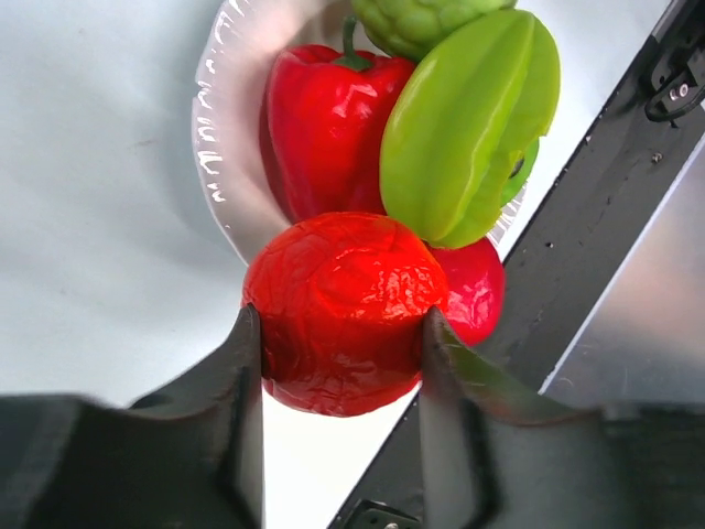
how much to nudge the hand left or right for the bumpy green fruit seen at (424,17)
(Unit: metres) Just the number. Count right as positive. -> 0.029
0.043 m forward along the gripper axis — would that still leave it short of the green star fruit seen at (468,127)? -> yes
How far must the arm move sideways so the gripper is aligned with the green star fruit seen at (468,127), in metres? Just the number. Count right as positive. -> 0.043
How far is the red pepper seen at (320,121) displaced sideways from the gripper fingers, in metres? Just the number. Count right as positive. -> -0.012
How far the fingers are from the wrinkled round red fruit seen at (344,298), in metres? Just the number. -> 0.029
